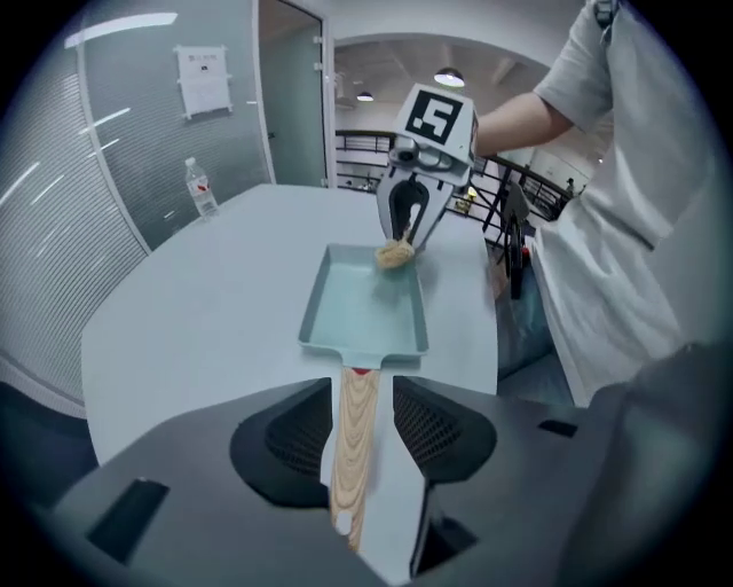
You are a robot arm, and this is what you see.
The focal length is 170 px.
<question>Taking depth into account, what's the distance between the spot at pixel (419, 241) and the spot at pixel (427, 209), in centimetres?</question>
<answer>~4.2 centimetres.</answer>
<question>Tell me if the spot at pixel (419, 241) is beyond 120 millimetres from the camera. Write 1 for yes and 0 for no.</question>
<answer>1</answer>
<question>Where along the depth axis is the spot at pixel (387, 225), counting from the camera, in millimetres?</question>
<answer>~229 millimetres.</answer>
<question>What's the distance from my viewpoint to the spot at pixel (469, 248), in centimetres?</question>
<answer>~38.9 centimetres.</answer>
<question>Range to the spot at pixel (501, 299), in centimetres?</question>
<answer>~34.0 centimetres.</answer>
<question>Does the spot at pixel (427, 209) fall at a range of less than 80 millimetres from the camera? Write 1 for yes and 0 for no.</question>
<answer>0</answer>
